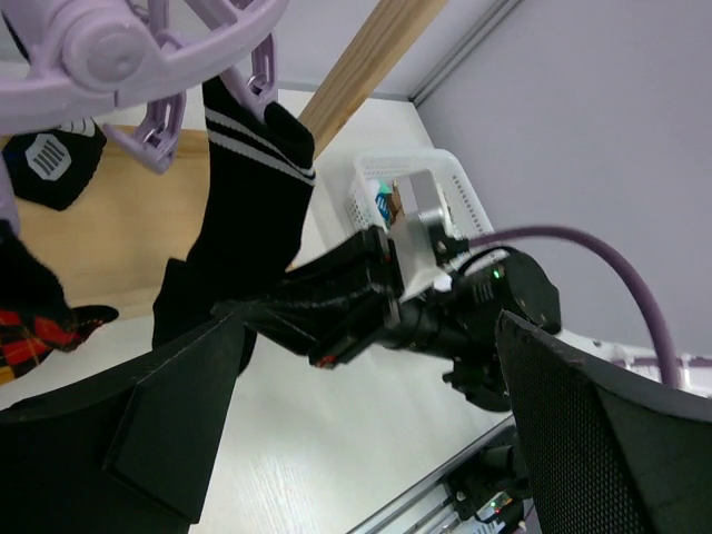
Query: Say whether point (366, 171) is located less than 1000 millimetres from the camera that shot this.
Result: yep
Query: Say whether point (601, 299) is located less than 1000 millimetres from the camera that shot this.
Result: yep
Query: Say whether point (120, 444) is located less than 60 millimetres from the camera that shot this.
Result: nope
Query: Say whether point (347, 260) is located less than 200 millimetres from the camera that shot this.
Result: nope
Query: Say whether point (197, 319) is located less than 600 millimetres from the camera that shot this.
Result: yep
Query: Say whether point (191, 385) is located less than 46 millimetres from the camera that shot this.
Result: nope
